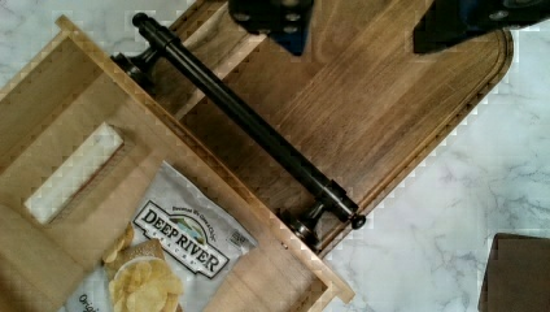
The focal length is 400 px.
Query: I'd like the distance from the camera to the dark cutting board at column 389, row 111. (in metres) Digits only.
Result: 0.446
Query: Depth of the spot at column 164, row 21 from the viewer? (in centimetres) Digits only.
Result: 49.6
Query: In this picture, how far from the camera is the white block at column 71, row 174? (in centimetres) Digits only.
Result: 40.0
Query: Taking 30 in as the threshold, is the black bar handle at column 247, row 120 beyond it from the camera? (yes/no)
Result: No.
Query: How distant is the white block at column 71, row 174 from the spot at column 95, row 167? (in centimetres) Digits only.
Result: 2.3
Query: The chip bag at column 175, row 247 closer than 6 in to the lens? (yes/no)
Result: No.
